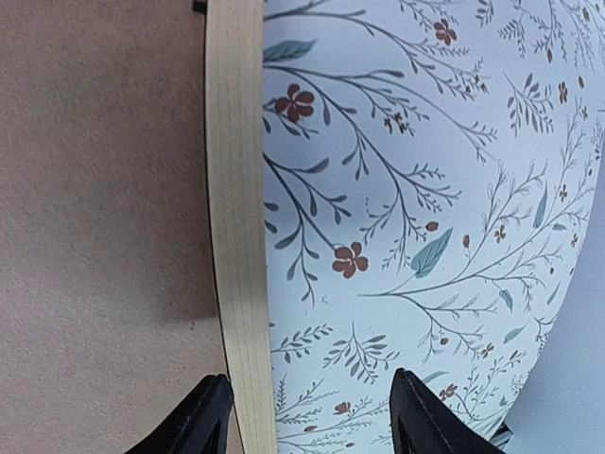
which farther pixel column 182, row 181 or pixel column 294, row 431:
Pixel column 294, row 431.
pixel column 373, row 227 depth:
15.0 cm.
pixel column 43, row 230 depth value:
8.8 cm.
